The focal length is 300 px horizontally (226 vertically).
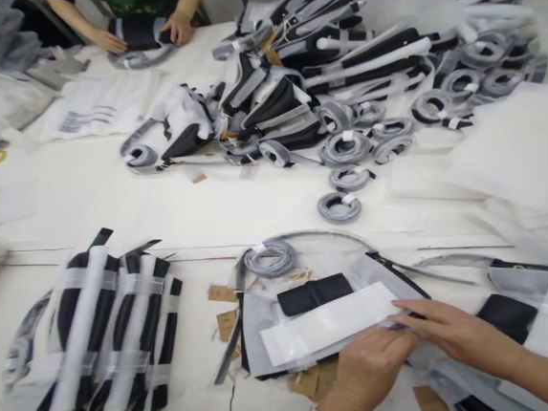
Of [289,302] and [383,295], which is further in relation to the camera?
[289,302]

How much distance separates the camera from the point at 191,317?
0.58m

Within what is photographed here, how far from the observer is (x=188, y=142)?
77.8 cm

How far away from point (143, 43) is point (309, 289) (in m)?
1.44

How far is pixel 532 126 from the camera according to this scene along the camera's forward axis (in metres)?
0.50

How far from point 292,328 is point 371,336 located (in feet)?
0.44

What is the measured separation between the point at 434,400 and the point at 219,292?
0.44 metres

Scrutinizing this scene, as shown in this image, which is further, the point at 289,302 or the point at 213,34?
the point at 213,34

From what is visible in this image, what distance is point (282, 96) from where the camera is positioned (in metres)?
0.72

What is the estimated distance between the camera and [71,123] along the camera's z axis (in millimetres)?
1106

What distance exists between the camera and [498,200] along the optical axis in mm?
492

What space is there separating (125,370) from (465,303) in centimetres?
56.2

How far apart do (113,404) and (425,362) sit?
461 millimetres

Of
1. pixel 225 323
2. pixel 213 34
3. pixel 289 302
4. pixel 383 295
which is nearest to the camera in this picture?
pixel 383 295

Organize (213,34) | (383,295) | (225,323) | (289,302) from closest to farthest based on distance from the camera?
(383,295), (289,302), (225,323), (213,34)

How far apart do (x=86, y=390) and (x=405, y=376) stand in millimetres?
467

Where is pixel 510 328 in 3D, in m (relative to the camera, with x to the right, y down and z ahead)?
(0.376, 0.259, 0.415)

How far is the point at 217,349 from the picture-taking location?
529mm

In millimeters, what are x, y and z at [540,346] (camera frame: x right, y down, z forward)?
(375, 263, 359)

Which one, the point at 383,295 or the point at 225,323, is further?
the point at 225,323

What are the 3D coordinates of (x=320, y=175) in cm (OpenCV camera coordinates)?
(11.5, -9.4, 72.9)

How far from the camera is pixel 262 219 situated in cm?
72.6

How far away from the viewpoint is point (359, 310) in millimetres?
425
